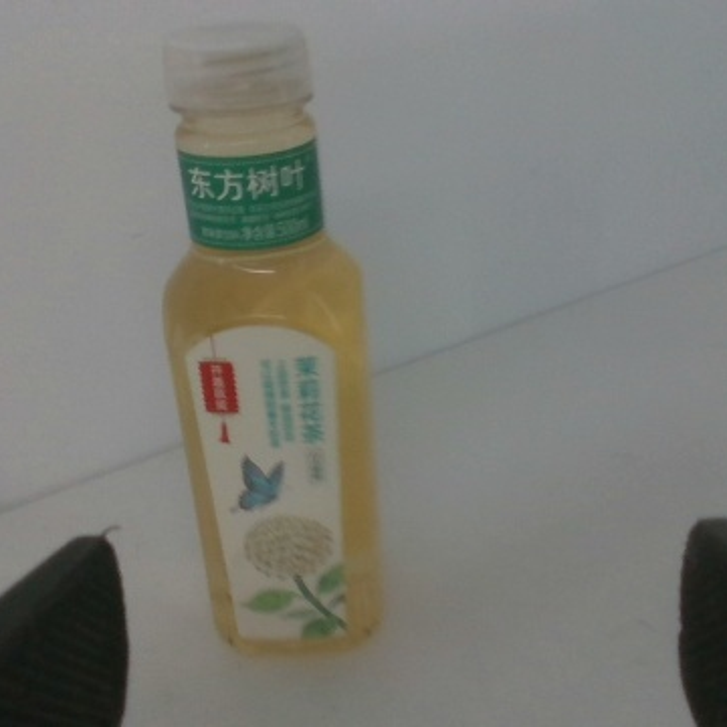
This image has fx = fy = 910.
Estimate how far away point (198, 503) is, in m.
0.296
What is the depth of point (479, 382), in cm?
50.4
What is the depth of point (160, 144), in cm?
40.3
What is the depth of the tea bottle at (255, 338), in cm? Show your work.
True size: about 5.8 cm
Edges: (167, 346), (364, 329)
Size in pixels = sqrt((364 - 167)^2 + (346 - 329)^2) = 198 px
Depth = focal length * true size / size in pixels = 910 * 5.8 / 198 = 26.7 cm
